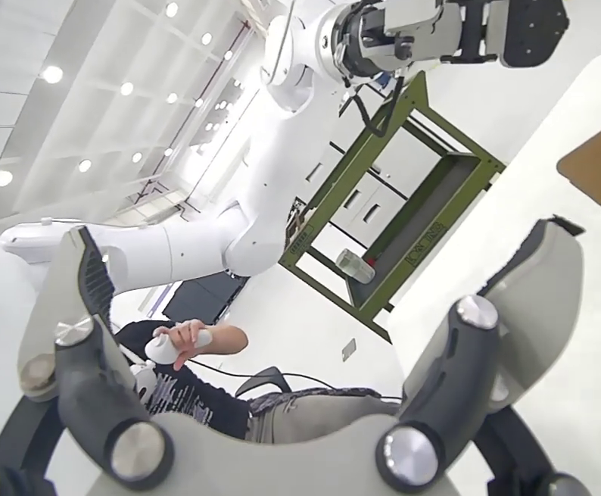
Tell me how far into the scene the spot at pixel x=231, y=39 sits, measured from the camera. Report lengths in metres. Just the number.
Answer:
6.192
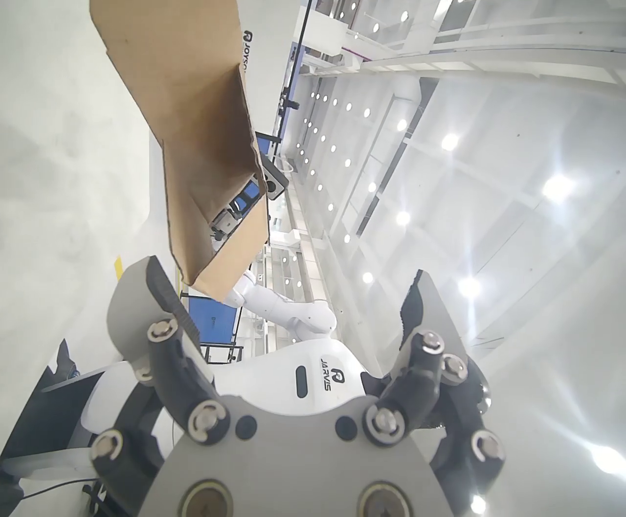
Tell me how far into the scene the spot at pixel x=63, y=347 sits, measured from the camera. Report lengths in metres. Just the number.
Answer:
0.740
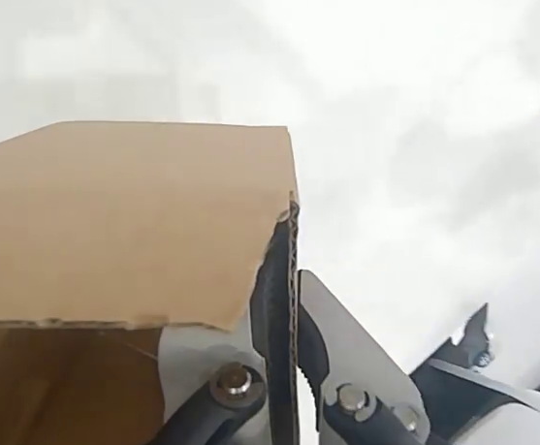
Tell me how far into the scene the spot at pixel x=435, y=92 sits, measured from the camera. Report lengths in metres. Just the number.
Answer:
0.295
